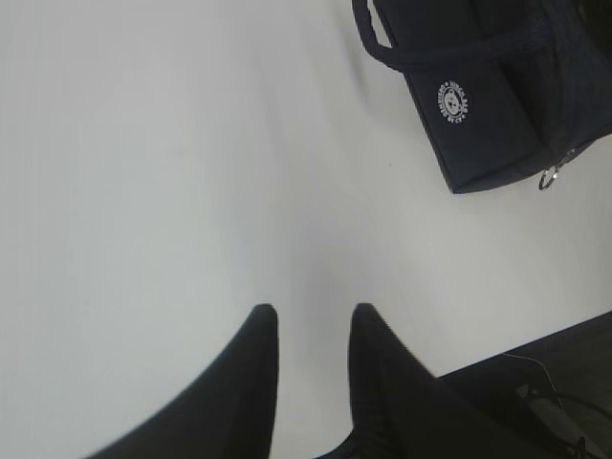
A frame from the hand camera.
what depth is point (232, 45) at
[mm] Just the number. 464
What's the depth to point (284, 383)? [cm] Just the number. 41.2
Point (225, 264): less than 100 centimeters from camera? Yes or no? Yes
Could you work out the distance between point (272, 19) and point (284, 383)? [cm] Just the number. 34.7
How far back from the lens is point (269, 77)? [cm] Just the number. 45.9
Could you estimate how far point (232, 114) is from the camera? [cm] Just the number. 45.2
